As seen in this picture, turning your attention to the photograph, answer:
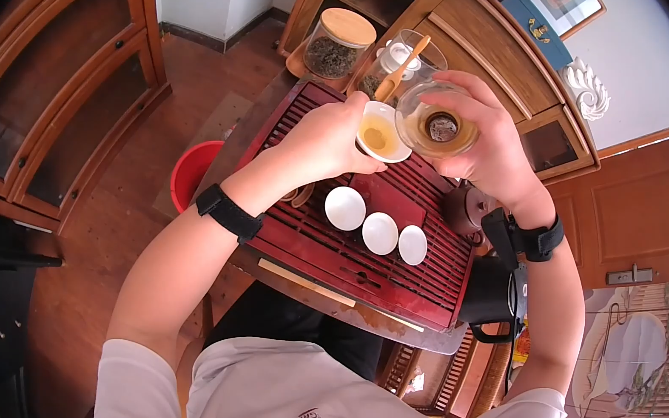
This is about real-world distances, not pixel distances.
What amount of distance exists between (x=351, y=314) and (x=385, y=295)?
6.8 centimetres

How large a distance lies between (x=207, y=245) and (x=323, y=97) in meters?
0.296

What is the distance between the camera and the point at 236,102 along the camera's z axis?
0.827m

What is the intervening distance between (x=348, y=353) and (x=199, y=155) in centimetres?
57.8

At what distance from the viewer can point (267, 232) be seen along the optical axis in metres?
0.309

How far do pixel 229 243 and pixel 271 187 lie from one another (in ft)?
0.200

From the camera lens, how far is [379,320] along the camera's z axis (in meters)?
0.399

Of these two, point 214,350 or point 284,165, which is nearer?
point 284,165

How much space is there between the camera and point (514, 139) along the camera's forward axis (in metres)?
0.187

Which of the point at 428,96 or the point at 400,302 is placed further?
the point at 400,302

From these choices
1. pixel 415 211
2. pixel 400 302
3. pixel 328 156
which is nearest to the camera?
pixel 328 156

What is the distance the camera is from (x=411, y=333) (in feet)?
1.367

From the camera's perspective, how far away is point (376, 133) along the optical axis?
31.5 cm

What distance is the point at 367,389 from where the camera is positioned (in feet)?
1.064

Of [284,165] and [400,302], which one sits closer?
[284,165]

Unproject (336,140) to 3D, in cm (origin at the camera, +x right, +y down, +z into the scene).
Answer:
(0.2, -6.4, 23.8)

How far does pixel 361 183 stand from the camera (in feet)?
1.239

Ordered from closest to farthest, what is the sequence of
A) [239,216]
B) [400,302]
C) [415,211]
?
[239,216] < [400,302] < [415,211]

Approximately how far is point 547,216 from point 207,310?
0.895 m

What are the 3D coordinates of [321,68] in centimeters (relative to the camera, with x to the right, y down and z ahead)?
(-2.3, -25.5, 42.5)

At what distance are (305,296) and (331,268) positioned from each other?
0.070 meters

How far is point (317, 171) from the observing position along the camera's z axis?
0.765 ft

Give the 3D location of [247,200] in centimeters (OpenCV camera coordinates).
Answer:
(-7.1, -0.8, 20.8)
